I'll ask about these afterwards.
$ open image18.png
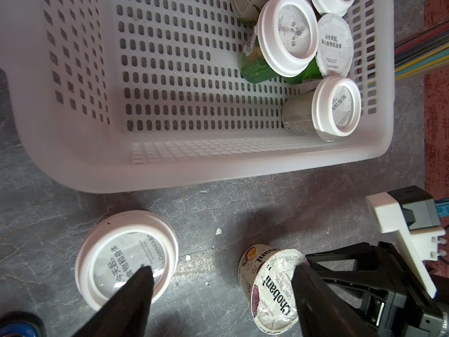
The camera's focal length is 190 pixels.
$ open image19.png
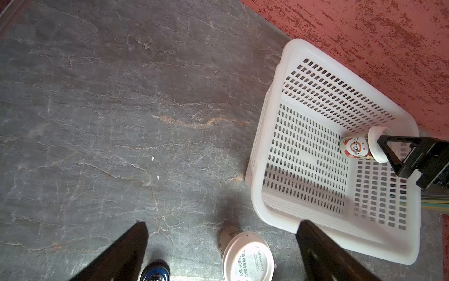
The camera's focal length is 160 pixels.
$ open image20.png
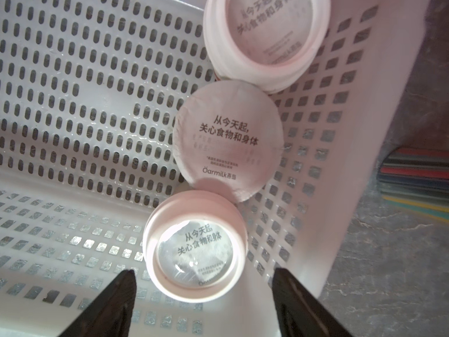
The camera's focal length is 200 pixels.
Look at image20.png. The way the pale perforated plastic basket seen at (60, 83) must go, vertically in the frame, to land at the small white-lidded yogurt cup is down.
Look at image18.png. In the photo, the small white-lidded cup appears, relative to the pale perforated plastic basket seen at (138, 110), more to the right.
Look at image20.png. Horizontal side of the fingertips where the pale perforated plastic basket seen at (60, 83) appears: left
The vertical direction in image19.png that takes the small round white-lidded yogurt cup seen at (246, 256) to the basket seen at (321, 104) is up.
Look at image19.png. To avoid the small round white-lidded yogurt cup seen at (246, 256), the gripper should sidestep left.
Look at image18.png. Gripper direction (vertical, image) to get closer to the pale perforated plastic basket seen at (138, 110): up.
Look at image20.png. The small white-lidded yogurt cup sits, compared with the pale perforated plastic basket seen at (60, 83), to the right in the photo.
